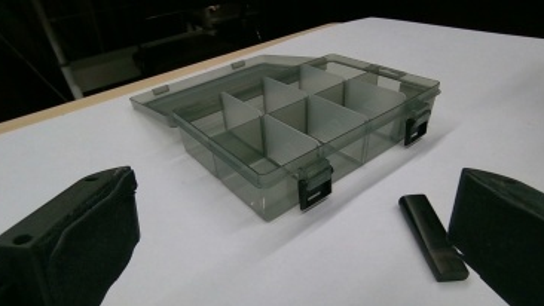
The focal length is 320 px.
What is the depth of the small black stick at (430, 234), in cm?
19.8
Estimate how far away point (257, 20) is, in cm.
165.6
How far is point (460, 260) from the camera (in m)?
0.174
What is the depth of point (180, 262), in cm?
19.5
